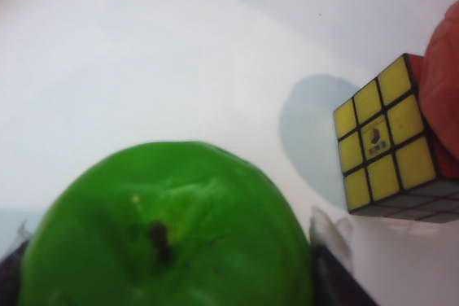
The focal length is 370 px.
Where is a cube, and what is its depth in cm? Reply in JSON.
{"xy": [399, 172], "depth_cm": 14.6}
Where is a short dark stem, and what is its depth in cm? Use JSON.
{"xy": [158, 233], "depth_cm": 8.9}
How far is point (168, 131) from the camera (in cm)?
16.9
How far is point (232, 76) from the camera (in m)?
0.191
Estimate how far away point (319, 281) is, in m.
0.087
